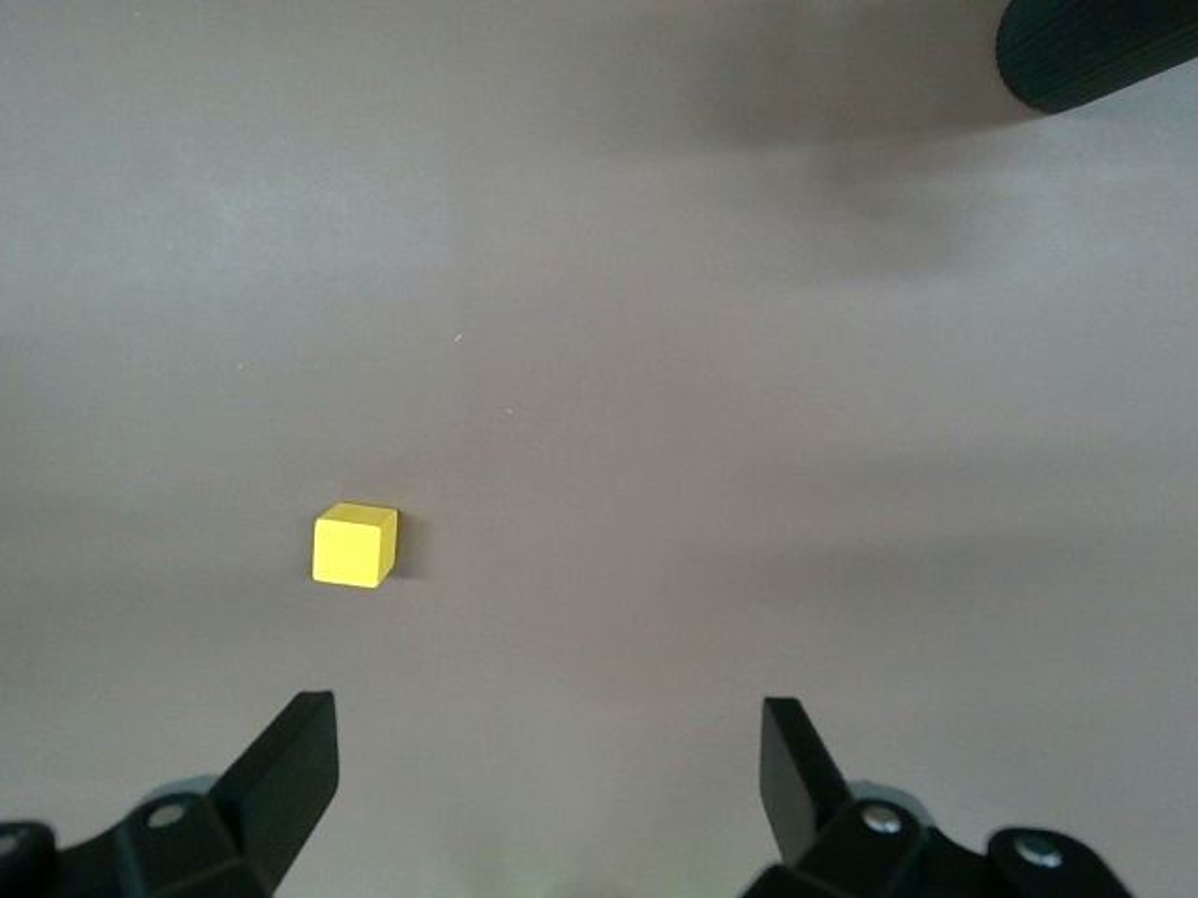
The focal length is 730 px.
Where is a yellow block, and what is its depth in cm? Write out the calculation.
Location: (356, 547)
Opposite edges: (315, 541), (395, 549)
Size in the image = sqrt((395 - 315)^2 + (549 - 541)^2) = 80 px
Physical size ≈ 5.9 cm
Distance = focal length * physical size / size in the image = 730 * 5.9 / 80 = 53.8 cm
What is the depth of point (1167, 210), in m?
0.543
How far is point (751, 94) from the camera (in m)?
0.526
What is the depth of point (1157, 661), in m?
0.611
